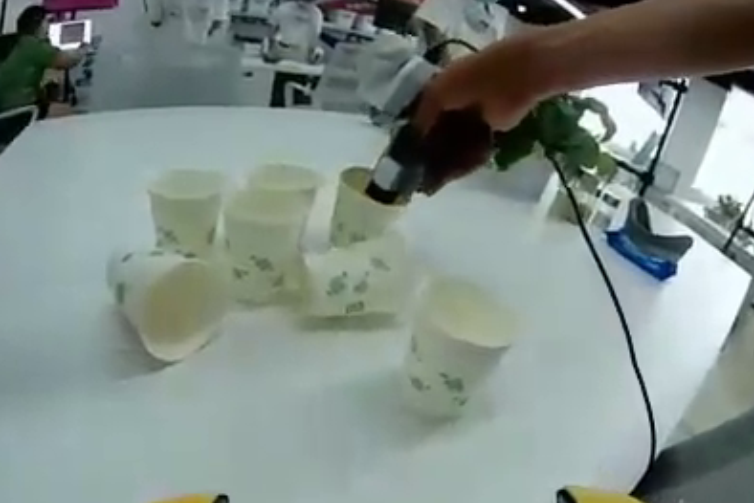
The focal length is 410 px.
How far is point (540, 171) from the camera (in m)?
0.840
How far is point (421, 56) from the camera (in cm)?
32.3
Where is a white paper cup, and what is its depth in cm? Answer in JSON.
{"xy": [263, 222], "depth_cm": 28.4}
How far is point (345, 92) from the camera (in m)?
2.302
